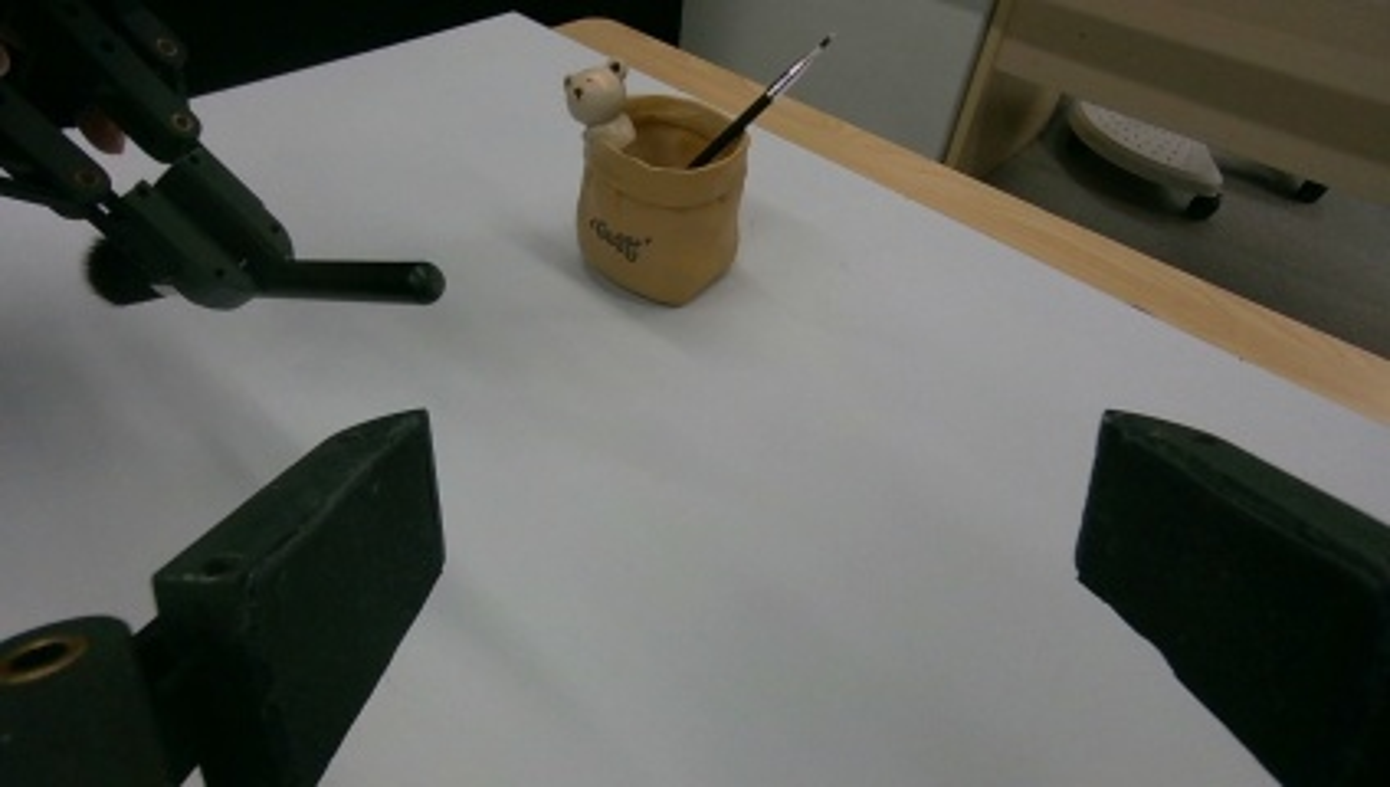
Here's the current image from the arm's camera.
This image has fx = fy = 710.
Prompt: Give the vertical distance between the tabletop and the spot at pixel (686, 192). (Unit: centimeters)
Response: 6.7 cm

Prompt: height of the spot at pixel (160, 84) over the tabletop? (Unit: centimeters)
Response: 13.7 cm

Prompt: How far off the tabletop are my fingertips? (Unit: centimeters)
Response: 14.9 cm

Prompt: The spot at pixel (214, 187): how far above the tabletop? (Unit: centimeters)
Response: 11.4 cm

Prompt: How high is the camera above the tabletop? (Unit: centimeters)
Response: 23.4 cm

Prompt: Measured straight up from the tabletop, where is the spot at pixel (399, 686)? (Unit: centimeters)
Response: 0.0 cm

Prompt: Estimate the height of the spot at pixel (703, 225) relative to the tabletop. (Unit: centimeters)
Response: 4.7 cm

